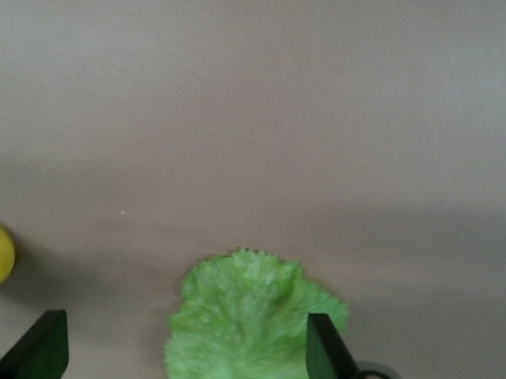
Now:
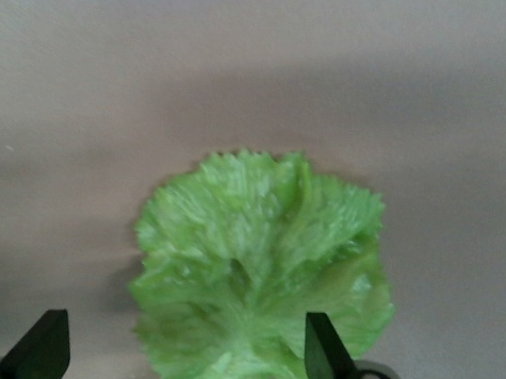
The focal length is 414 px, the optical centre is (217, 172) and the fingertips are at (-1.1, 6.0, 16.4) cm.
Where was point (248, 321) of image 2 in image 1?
[237, 368]
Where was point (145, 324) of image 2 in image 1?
[171, 347]
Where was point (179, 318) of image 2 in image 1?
[193, 351]
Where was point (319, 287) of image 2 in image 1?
[290, 359]
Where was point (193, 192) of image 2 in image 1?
[223, 269]
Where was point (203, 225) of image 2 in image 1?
[225, 292]
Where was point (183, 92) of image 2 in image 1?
[234, 206]
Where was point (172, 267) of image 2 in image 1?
[197, 314]
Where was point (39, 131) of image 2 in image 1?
[142, 207]
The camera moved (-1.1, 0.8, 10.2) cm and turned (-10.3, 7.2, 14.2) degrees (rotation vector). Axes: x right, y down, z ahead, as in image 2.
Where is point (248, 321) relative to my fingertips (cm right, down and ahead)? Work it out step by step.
Match in image 1: (237, 368)
Lens distortion: small
With the camera's turn undone = (237, 368) rotated by (10.3, -7.2, -14.2) degrees = (221, 279)
Shift in y = 279 − 321 = -42 px
Pixels from centre = 279 − 172 = 107 px
Depth = (focal length × move down − pixels from centre × move ahead) / shift = (414 × 0.8 − 107 × 10.2) / (-42) = (331.2 − 1091.4) / (-42) = -760.2 / (-42) = 18.1 cm
Right of the camera = (x − centre x) × depth / focal length = (248 − 217) × 18.1 / 414 = 1.4 cm
Down from the camera = (y − centre y) × depth / focal length = (321 − 172) × 18.1 / 414 = 6.5 cm
From the fingertips = (right, down, depth) − fingertips = (1.4, 6.5, 18.1) − (-1.1, 6.0, 16.4) = (2.5, 0.5, 1.7) cm
Would the fingertips close on that exact spot? no
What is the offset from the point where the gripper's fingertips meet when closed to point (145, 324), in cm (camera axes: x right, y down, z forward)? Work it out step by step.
Match in image 1: (171, 347)
Lens distortion: small
With the camera's turn undone = (171, 347) rotated by (10.3, -7.2, -14.2) degrees = (156, 279)
Shift in y = 279 − 324 = -45 px
Pixels from centre = 279 − 172 = 107 px
Depth = (focal length × move down − pixels from centre × move ahead) / shift = (414 × 0.8 − 107 × 10.2) / (-45) = (331.2 − 1091.4) / (-45) = -760.2 / (-45) = 16.9 cm
Right of the camera = (x − centre x) × depth / focal length = (145 − 217) × 16.9 / 414 = -2.9 cm
Down from the camera = (y − centre y) × depth / focal length = (324 − 172) × 16.9 / 414 = 6.2 cm
From the fingertips = (right, down, depth) − fingertips = (-2.9, 6.2, 16.9) − (-1.1, 6.0, 16.4) = (-1.8, 0.2, 0.5) cm
Would the fingertips close on that exact spot? maybe
